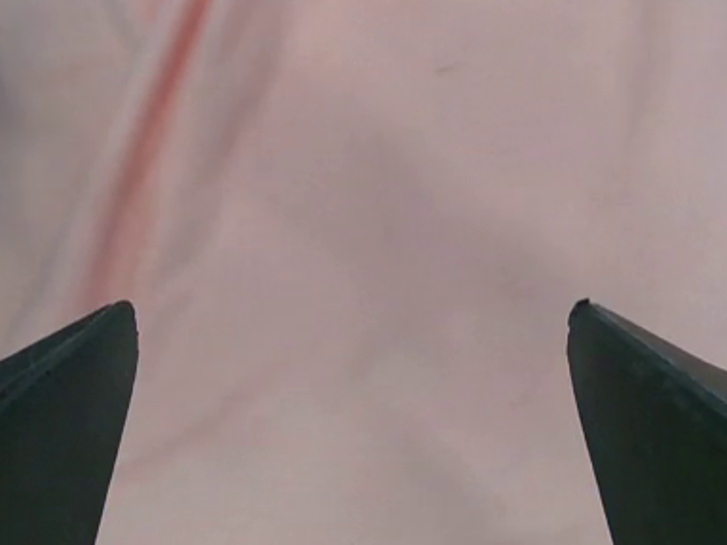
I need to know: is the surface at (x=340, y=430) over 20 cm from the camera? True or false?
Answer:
True.
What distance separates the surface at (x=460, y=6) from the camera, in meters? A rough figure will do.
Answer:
~0.28 m.
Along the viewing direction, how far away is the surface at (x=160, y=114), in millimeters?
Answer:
~309 mm.
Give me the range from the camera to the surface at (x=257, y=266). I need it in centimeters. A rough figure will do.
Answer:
~30 cm.
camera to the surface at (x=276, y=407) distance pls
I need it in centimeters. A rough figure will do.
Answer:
~30 cm.
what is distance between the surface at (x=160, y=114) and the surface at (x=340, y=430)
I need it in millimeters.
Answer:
~149 mm.
